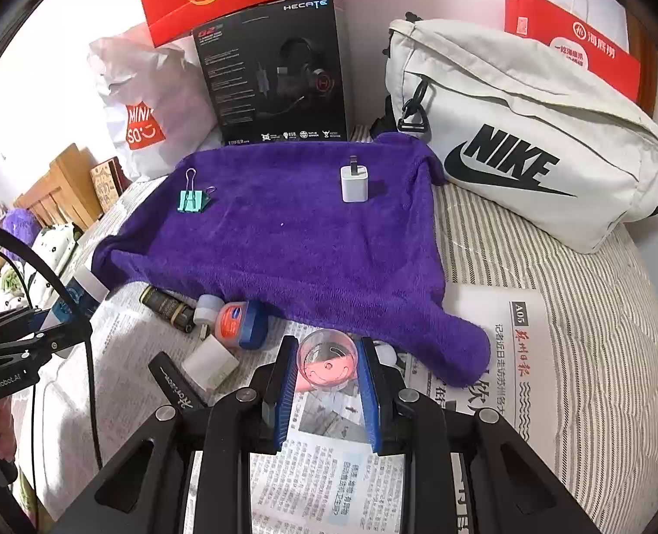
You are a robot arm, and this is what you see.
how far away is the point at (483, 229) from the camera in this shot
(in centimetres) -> 23.2
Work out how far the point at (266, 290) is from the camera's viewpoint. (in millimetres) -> 174
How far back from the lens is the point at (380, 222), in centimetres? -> 24.3
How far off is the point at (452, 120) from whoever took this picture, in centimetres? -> 21.6
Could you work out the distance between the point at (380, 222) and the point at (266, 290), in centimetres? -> 12.7
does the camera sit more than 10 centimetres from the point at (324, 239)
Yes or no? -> yes
